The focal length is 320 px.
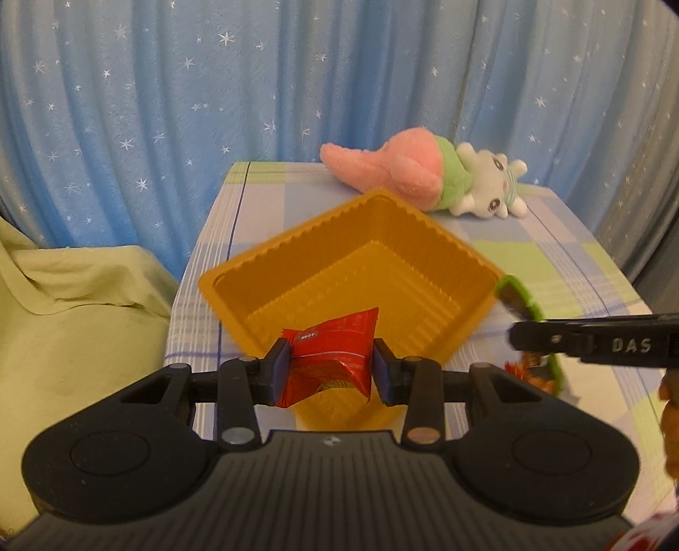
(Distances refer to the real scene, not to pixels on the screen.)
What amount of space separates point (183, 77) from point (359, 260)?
52.0 cm

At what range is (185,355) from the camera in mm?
302

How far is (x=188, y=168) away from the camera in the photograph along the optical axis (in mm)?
670

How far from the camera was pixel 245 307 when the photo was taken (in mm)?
336

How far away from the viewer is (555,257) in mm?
474

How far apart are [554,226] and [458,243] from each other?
0.374 metres

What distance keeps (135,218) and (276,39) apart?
56.6 cm

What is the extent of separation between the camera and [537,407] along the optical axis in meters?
0.061

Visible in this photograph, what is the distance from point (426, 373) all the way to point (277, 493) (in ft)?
0.205

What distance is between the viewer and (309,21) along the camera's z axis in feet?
1.537

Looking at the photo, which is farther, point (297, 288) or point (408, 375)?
point (297, 288)

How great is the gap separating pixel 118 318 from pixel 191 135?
51.2 cm

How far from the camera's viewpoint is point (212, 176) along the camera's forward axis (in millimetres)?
688

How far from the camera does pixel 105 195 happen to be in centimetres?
69.8

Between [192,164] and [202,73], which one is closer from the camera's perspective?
[202,73]

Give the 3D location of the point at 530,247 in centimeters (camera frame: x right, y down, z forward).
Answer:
(35.3, -3.7, 48.4)

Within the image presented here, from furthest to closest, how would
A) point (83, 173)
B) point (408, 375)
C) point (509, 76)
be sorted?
point (83, 173) > point (509, 76) > point (408, 375)

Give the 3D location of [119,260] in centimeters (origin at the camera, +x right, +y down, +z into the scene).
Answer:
(-51.3, -1.8, 64.0)

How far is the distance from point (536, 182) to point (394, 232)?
593mm

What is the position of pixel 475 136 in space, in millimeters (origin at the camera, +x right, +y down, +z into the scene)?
(359, -331, 687)

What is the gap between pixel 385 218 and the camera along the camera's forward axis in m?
0.422

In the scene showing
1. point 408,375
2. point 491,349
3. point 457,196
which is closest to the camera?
point 408,375
